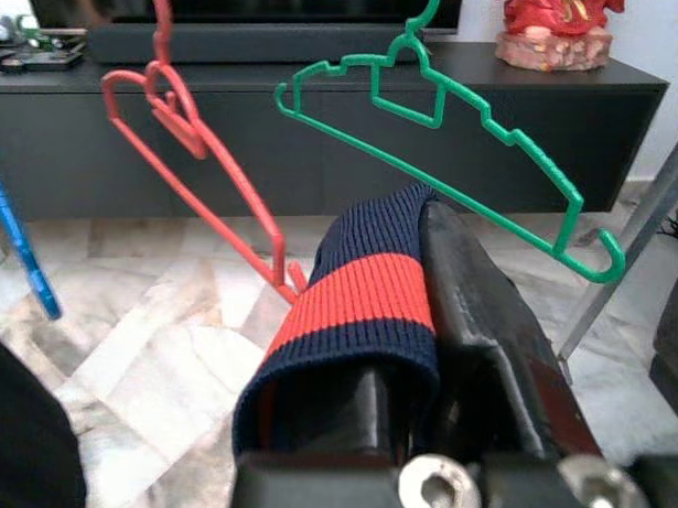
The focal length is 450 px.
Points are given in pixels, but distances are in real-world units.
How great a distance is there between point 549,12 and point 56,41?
1258mm

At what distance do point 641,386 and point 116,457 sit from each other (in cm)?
112.7

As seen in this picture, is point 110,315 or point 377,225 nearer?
point 377,225

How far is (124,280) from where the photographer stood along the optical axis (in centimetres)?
127.7

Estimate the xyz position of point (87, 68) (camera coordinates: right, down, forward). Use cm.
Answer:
(-59.6, -44.0, 103.2)

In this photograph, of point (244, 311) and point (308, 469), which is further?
point (244, 311)

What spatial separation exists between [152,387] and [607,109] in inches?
47.93

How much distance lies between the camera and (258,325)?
3.745 feet

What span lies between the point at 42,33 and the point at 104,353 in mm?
831

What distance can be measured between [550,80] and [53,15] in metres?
1.22

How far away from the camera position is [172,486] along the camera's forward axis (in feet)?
2.70

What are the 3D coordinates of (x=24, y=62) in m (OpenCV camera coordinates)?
(-0.736, -0.449, 1.020)

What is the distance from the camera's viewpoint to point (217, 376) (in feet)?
3.32

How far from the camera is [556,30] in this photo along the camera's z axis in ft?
3.39

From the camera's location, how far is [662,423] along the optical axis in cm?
91.5

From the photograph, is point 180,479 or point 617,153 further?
point 617,153

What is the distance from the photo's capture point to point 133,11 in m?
1.09

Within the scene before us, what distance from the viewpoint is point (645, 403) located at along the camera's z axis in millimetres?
953

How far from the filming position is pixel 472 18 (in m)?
1.26

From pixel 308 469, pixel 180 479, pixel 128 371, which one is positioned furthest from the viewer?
pixel 128 371

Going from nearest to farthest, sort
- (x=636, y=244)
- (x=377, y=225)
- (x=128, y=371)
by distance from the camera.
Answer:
(x=377, y=225) → (x=636, y=244) → (x=128, y=371)

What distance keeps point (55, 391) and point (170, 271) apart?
1.419ft

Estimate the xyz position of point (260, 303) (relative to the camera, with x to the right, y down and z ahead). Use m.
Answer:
(-0.213, 0.134, 1.204)
